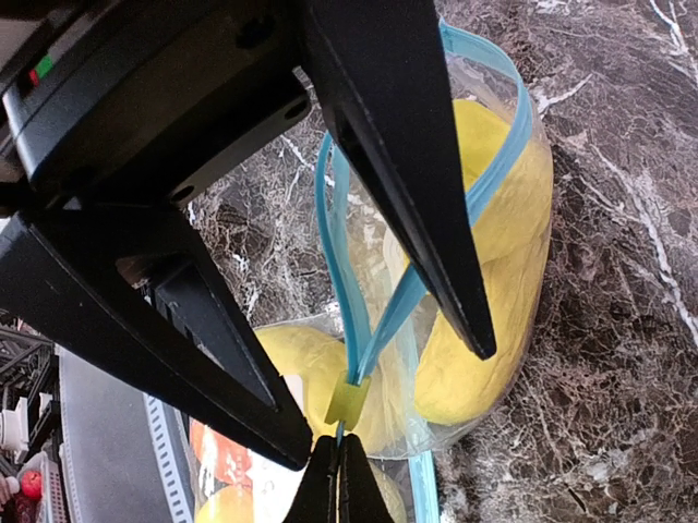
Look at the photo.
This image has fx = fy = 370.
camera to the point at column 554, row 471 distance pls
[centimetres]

15.6

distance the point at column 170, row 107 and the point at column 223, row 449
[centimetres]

19.9

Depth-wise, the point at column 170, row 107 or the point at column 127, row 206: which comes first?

point at column 170, row 107

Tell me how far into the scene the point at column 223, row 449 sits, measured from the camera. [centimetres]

19.5

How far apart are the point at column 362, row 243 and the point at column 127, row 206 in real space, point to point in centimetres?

20.9

